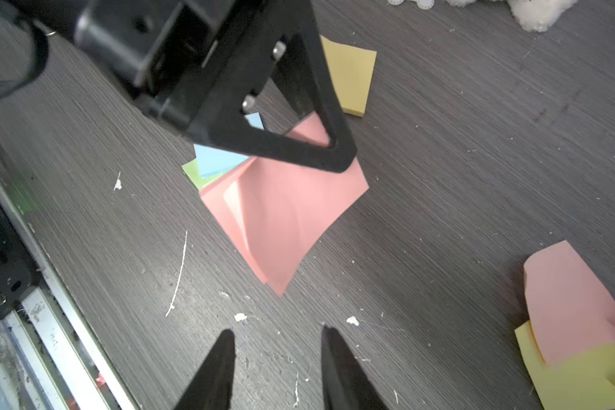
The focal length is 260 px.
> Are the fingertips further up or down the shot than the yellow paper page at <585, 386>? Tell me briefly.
In the shot, the fingertips appear further up.
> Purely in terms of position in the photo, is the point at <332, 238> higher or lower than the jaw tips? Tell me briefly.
The point at <332, 238> is higher in the photo.
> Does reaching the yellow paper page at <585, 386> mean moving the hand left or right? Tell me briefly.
I'd say right.
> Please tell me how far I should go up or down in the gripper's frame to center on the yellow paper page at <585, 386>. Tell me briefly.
Target offset 13.4 centimetres down.
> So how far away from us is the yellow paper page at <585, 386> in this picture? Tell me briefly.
Close to 20.7 centimetres.
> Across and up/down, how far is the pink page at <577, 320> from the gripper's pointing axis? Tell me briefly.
Go 23.8 centimetres to the right and 9.2 centimetres down.
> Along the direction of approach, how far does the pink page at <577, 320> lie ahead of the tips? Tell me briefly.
Approx. 8.4 centimetres.
